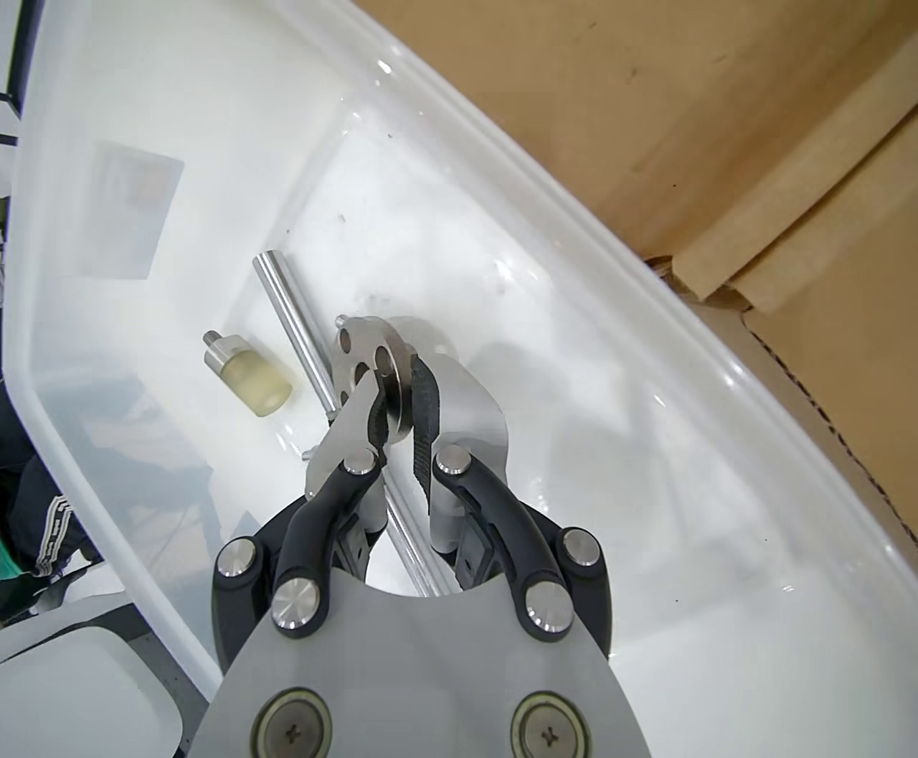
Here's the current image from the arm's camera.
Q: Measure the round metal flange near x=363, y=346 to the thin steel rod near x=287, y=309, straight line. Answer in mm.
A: 76
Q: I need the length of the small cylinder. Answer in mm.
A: 63
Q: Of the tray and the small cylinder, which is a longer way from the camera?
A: small cylinder
